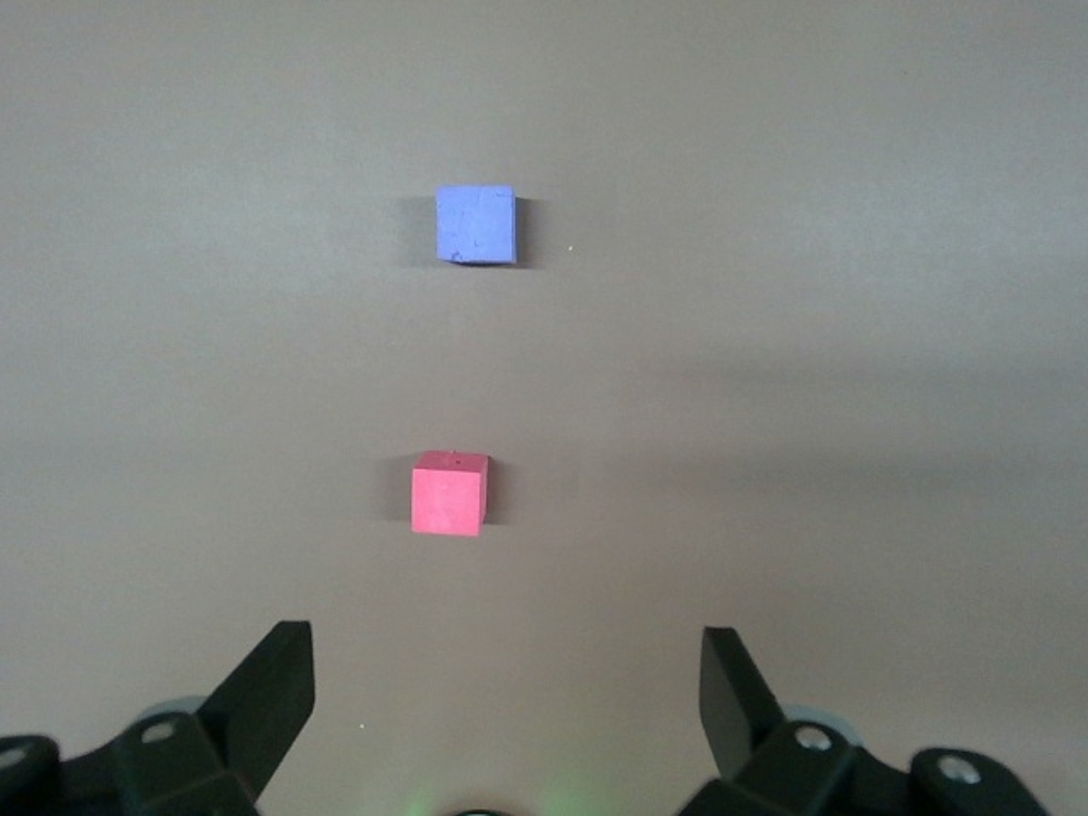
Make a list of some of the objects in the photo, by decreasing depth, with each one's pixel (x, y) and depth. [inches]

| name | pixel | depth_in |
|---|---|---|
| pink cube | [449, 487] | 22.7 |
| blue cube | [475, 223] | 20.9 |

